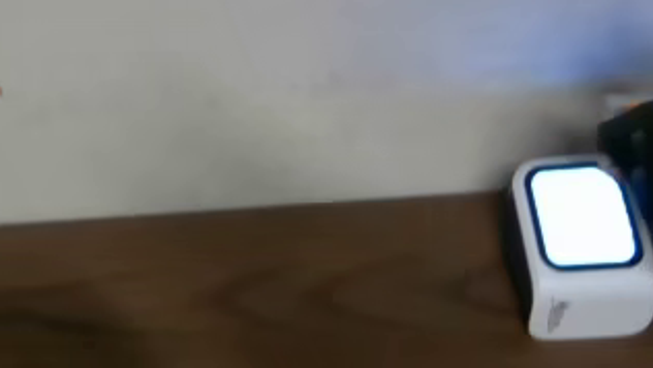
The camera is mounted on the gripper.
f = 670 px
Input: What depth does the camera see point (218, 17) at?
Output: 19.5 in
Input: What depth does the camera see point (381, 273) at?
Output: 23.8 in
Input: What depth does the camera see point (79, 162) at?
Output: 23.3 in
Input: What depth does the camera see point (139, 17) at?
Output: 19.1 in
